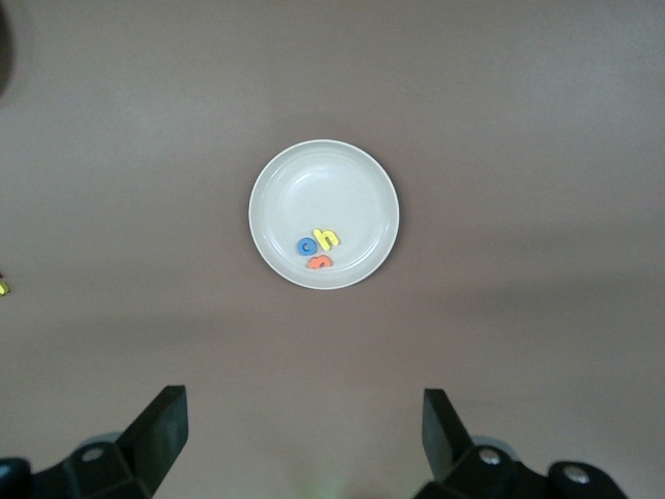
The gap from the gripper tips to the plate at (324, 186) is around 40.3 cm.
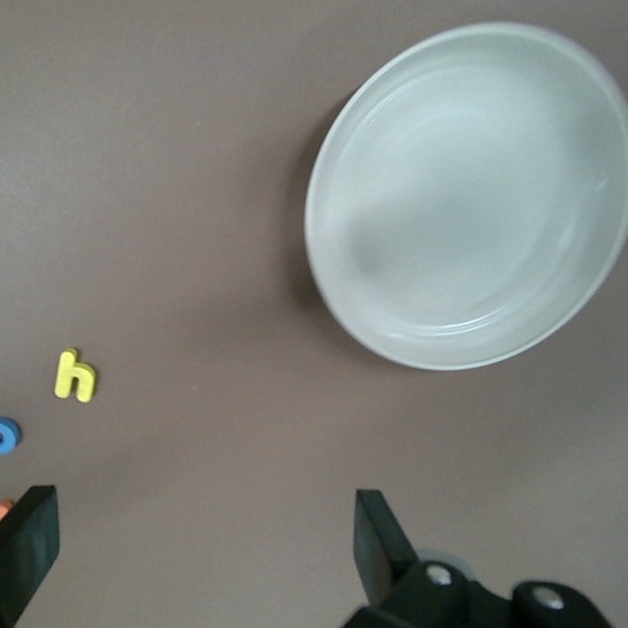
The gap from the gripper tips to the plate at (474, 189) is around 25.4 cm.
